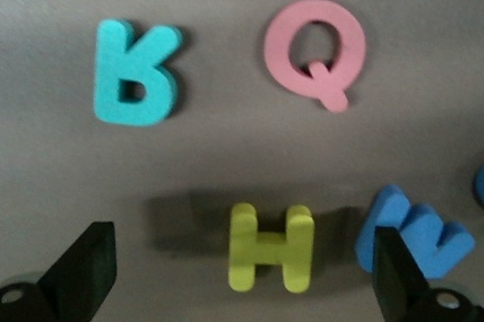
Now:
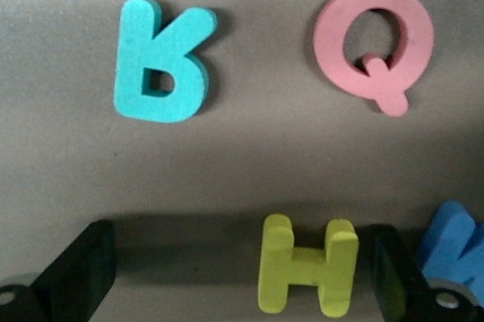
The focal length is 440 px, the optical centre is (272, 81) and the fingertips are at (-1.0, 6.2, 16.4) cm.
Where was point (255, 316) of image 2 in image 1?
[227, 295]
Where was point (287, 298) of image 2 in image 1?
[255, 277]
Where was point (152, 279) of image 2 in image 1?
[136, 266]
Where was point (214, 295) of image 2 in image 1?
[190, 278]
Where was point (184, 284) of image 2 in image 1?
[164, 269]
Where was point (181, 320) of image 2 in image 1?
[163, 302]
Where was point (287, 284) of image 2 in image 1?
[254, 265]
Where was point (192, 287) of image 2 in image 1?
[171, 271]
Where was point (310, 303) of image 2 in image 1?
[275, 280]
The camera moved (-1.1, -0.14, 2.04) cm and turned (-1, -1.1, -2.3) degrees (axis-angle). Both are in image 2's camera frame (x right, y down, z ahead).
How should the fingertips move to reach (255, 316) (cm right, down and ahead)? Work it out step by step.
Same point in image 1: (227, 295)
Lens distortion: small
Corrected for the turn = (227, 295) rotated by (1, 1.1, 2.3) degrees = (228, 283)
Shift in y = 283 − 316 = -33 px
Pixels from centre = 283 − 81 = 202 px
Depth = (focal length × move down − pixels from centre × move ahead) ÷ shift = (440 × (-0.14) − 202 × 2.04) ÷ (-33) = (-61.6 − 412.08) ÷ (-33) = -473.68 ÷ (-33) = 14.4 cm
Right of the camera = (x − centre x) × depth ÷ focal length = (255 − 272) × 14.4 ÷ 440 = -0.6 cm
Down from the camera = (y − centre y) × depth ÷ focal length = (316 − 81) × 14.4 ÷ 440 = 7.7 cm
Offset = (right, down, depth) − fingertips = (-0.6, 7.7, 14.4) − (-1.0, 6.2, 16.4) = (0.4, 1.5, -2.0) cm
Between the fingers? maybe
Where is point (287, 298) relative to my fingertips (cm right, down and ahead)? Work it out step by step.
Same point in image 1: (255, 277)
Lens distortion: small
Corrected for the turn = (255, 277) rotated by (1, 1.1, 2.3) degrees = (256, 267)
Shift in x = 256 − 287 = -31 px
Pixels from centre = 256 − 272 = -16 px
Depth = (focal length × move right − pixels from centre × move ahead) ÷ shift = (440 × (-1.1) − (-16) × 2.04) ÷ (-31) = (-484 − (-32.64)) ÷ (-31) = -451.36 ÷ (-31) = 14.6 cm
Right of the camera = (x − centre x) × depth ÷ focal length = (287 − 272) × 14.6 ÷ 440 = 0.5 cm
Down from the camera = (y − centre y) × depth ÷ focal length = (298 − 81) × 14.6 ÷ 440 = 7.2 cm
Offset = (right, down, depth) − fingertips = (0.5, 7.2, 14.6) − (-1.0, 6.2, 16.4) = (1.5, 1.0, -1.8) cm
Between the fingers? yes
